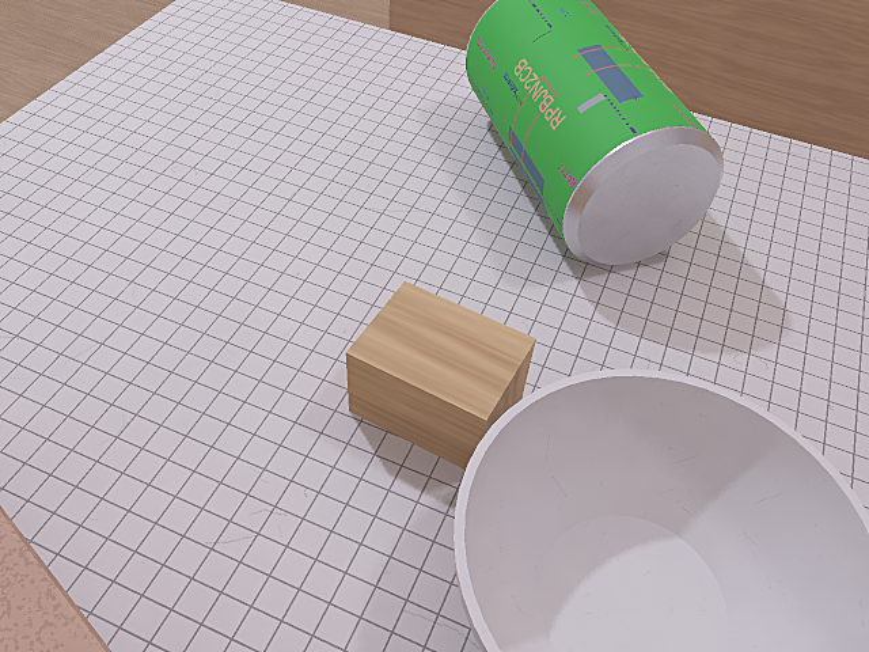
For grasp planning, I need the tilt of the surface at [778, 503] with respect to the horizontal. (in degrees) 59 deg
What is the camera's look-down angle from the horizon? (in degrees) 49 deg
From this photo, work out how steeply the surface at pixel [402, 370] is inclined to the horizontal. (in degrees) 1 deg
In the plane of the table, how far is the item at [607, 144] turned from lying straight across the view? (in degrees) 73 deg
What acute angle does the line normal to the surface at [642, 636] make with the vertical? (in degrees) 0 deg
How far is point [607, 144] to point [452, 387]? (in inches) 4.2 in
